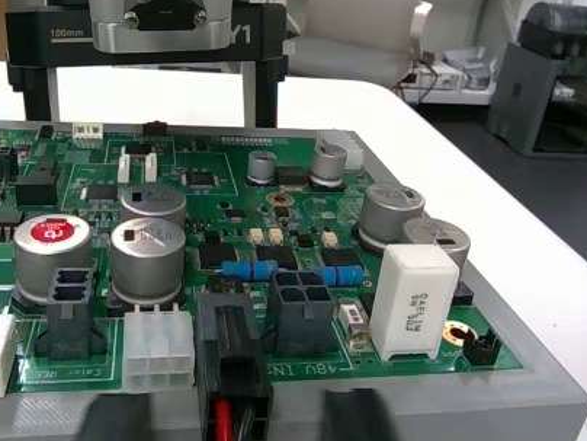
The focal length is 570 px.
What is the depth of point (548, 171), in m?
2.550
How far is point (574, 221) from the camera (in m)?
2.104
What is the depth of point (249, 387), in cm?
9.8
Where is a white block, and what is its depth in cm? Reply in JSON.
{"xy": [414, 293], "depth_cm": 11.8}
